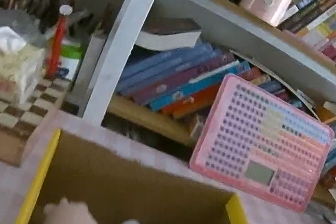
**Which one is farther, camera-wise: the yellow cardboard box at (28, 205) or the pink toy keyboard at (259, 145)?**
the pink toy keyboard

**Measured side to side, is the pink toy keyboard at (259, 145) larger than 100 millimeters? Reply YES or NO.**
YES

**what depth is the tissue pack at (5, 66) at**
47.3 centimeters

